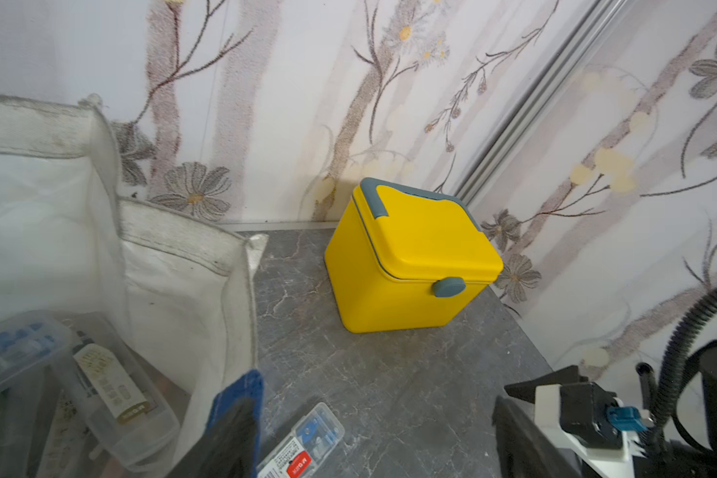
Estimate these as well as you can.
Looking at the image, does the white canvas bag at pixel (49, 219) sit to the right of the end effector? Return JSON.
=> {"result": false}
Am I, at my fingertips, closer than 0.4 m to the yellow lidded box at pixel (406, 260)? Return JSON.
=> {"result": true}
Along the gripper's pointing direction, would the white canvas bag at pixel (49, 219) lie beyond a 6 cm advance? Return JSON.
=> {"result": true}
